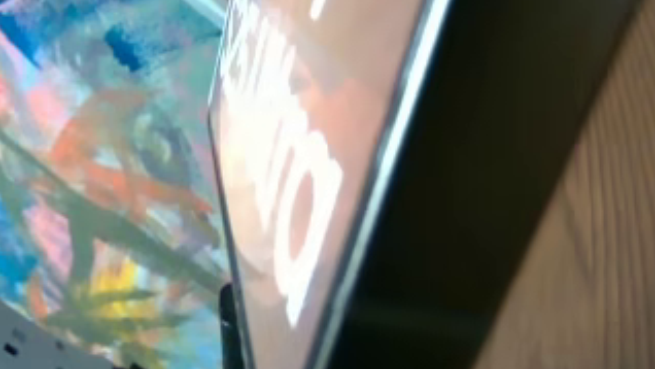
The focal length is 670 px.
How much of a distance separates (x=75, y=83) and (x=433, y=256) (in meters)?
0.949

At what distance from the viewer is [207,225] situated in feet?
3.465

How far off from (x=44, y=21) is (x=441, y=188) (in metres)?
0.920

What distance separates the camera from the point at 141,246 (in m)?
1.113

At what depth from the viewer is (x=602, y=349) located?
35.9cm

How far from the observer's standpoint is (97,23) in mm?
848

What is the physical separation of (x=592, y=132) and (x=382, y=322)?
47.4 centimetres

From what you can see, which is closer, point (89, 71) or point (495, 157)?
point (495, 157)

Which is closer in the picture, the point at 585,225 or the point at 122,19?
the point at 585,225

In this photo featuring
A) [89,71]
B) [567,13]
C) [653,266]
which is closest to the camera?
[567,13]

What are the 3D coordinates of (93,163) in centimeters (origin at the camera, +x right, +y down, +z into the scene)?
(-36.2, -3.3, 100.5)

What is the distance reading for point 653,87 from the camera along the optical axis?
46.9 centimetres

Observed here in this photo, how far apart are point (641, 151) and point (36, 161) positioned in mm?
873

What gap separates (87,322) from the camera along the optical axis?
1.276 meters

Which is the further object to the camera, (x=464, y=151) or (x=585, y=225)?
(x=585, y=225)

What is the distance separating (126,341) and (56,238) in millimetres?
290

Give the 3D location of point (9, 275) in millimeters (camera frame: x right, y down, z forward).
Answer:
(-615, 173, 1216)

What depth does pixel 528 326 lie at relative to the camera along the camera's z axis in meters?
0.407

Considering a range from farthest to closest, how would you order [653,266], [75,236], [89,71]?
[75,236], [89,71], [653,266]

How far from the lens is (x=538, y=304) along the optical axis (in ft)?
1.355

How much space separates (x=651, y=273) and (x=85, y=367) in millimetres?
304

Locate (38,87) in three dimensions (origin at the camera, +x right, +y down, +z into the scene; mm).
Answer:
(-413, -139, 926)

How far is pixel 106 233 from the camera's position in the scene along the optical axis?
3.618 ft
